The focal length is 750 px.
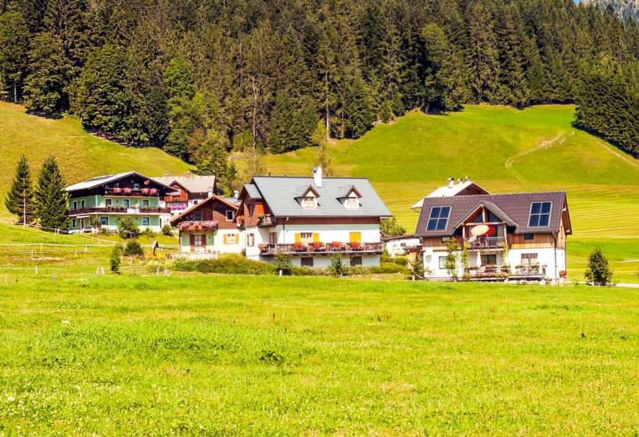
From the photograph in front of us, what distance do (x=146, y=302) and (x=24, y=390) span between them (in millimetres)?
16853

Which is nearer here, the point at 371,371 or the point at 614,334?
the point at 371,371

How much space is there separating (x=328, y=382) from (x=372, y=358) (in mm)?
2910

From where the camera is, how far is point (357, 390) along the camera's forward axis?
1345 centimetres

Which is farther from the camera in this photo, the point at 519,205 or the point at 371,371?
the point at 519,205

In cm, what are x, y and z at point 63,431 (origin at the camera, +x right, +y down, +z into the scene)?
(-364, 302, 1069)

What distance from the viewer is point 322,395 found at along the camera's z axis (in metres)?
13.2

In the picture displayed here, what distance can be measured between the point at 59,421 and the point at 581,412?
8047mm

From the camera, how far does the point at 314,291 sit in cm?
3872

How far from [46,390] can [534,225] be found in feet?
179

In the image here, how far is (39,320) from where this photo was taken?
22.2 metres

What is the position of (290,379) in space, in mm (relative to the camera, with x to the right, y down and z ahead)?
(-549, 3090, 14383)

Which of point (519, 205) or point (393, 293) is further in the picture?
point (519, 205)

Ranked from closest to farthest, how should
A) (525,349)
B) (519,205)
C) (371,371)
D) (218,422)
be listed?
1. (218,422)
2. (371,371)
3. (525,349)
4. (519,205)

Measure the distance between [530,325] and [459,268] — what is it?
41.0 metres

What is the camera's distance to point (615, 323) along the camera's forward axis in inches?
925

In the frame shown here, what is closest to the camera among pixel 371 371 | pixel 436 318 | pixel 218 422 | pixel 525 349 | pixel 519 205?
pixel 218 422

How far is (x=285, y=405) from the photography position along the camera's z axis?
12.3 meters

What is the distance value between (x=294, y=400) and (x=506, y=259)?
53111 millimetres

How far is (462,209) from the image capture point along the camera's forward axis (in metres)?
64.9

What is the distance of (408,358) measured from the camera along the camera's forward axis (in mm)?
16969

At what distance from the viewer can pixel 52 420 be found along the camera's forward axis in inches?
439

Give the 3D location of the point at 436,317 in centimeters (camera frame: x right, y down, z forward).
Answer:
(393, 332, 2530)
